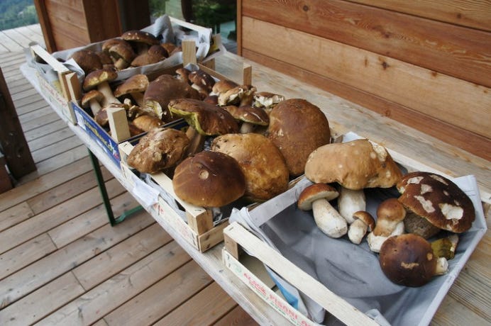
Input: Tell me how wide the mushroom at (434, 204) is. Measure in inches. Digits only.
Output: 5
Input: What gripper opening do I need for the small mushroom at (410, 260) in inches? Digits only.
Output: 3
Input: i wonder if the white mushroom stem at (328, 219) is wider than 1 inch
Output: Yes.
